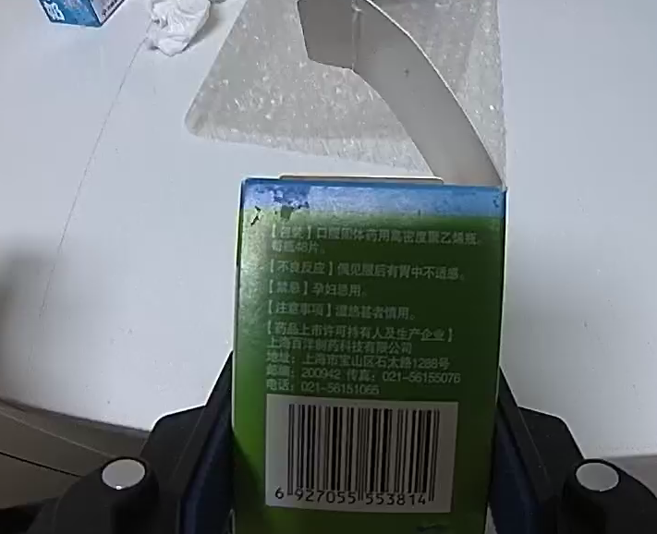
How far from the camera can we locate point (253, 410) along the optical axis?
94mm

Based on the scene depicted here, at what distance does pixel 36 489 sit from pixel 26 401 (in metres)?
0.425

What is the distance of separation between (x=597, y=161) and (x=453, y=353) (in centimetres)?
25.1

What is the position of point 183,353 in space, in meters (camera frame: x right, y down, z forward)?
(-0.071, 0.043, 0.271)

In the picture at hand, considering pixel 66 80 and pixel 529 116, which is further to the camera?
pixel 66 80

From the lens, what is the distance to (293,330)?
95 millimetres

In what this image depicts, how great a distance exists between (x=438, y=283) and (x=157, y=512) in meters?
0.057

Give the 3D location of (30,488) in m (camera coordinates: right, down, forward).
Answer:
(-0.355, 0.267, 0.577)

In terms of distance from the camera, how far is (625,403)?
23.5cm

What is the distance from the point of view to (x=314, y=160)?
31.3 centimetres

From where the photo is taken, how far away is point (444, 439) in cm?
9.2

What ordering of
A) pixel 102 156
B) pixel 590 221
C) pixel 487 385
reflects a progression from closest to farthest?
1. pixel 487 385
2. pixel 590 221
3. pixel 102 156

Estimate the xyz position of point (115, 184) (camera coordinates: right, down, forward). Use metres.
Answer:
(-0.128, -0.048, 0.321)

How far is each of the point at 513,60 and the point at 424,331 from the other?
29.7 cm

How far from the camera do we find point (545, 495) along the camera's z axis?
0.238 feet

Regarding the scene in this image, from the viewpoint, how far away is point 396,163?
1.003 feet

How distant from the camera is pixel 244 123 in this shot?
1.080ft

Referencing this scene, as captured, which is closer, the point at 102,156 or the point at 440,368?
the point at 440,368

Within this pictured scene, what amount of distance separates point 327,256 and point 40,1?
43.4cm

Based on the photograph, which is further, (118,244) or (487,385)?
(118,244)

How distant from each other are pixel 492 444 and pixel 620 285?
20.7 centimetres

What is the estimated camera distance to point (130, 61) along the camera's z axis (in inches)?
14.59

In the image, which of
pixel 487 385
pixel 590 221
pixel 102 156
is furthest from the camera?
pixel 102 156
